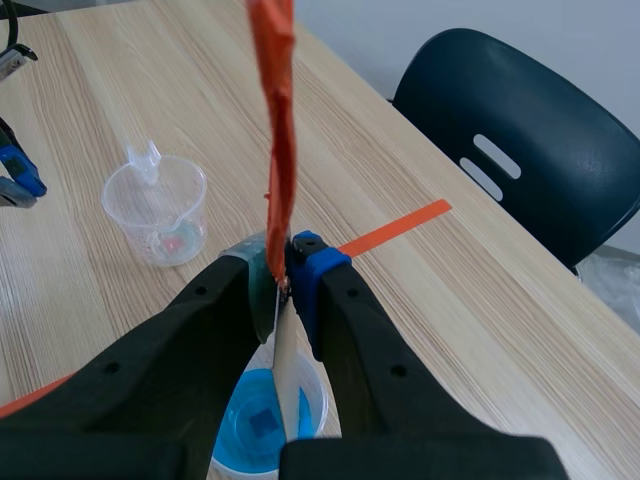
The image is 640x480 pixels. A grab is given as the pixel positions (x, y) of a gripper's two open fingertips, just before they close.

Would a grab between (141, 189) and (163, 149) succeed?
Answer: No

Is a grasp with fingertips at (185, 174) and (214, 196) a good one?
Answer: No

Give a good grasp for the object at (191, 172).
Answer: [[179, 201], [200, 161]]

